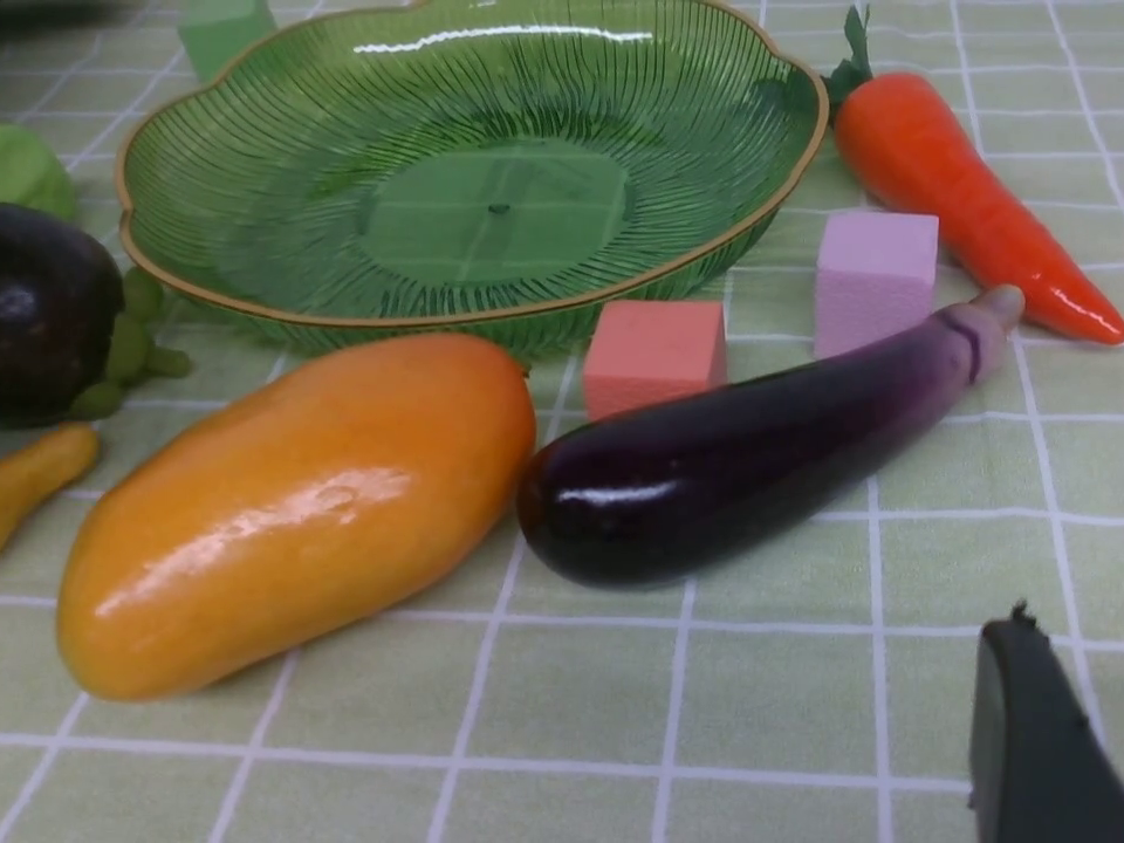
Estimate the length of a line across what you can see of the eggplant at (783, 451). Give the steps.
True size ≈ 3.8 cm
Edges: (759, 377), (806, 518)
Size in pixels = √((806 - 759)² + (518 - 377)²) = 149 px
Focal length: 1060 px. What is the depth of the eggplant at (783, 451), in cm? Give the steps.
Distance = focal length · true size / size in pixels = 1060 · 3.8 / 149 = 27.0 cm
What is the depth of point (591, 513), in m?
0.24
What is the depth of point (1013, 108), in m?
0.44
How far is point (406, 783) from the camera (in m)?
0.24
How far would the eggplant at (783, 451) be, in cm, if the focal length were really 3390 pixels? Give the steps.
Distance = focal length · true size / size in pixels = 3390 · 3.8 / 149 = 86.5 cm
